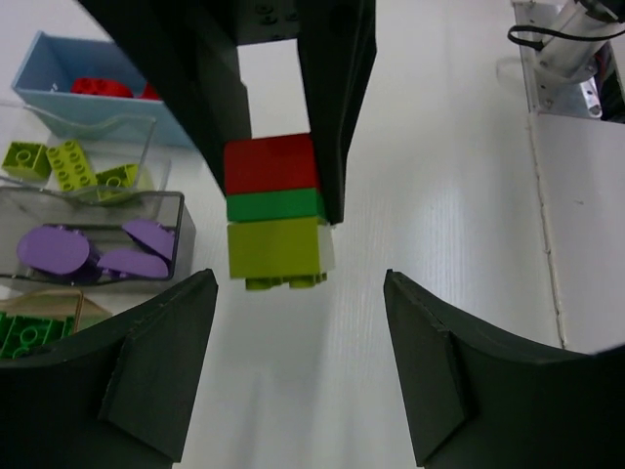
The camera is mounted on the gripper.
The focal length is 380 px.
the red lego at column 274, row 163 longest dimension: 0.032 meters.
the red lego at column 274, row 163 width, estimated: 0.019 meters.
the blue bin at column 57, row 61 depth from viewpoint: 0.401 meters.
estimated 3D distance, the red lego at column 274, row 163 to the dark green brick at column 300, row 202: 0.017 meters.
